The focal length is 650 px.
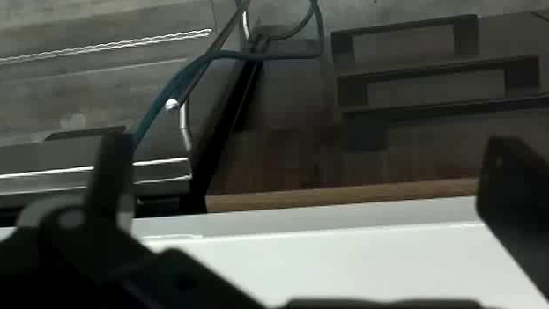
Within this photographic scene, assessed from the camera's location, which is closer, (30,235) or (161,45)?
(30,235)

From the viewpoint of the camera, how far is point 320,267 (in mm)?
479

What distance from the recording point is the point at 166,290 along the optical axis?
0.297 feet

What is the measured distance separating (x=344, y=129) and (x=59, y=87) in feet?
1.67

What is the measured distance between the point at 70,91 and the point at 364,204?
1.836 feet

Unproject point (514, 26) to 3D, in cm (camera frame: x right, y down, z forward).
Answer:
(35.7, -19.5, 102.2)

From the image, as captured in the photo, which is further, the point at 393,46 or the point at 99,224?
the point at 393,46

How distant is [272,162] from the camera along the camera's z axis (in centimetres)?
55.8

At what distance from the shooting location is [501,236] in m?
0.16

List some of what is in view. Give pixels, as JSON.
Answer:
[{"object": "cable", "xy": [179, 81]}]

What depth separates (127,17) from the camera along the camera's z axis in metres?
1.27

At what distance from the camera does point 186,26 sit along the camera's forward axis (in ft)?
4.15

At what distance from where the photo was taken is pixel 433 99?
0.63m

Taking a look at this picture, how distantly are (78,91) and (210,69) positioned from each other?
28.3 centimetres

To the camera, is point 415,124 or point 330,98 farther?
point 330,98

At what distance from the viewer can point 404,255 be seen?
18.51 inches

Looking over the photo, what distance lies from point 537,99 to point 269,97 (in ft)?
1.08

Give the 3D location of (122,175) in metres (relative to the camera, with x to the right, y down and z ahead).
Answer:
(-0.032, 0.005, 0.133)
